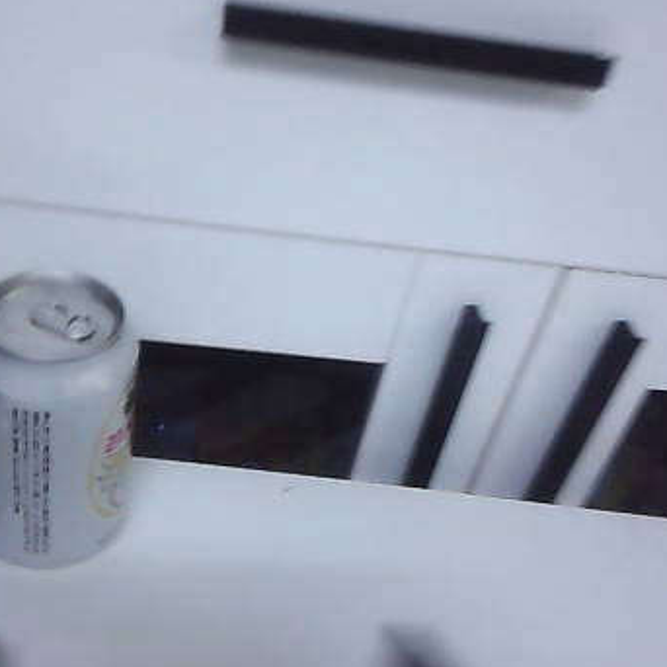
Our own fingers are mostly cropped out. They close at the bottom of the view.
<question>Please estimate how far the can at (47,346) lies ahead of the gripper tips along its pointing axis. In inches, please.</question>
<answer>Approx. 7.8 inches.</answer>
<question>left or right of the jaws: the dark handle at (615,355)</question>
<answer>Right.</answer>
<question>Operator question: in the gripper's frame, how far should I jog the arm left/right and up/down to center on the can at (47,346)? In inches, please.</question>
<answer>Left 2.8 inches, down 3.3 inches.</answer>
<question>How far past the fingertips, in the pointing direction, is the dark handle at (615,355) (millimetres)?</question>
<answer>Approx. 298 millimetres.</answer>
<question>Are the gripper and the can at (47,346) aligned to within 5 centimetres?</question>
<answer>No.</answer>
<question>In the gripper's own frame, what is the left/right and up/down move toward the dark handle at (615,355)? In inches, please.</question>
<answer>Right 6.7 inches, down 5.9 inches.</answer>
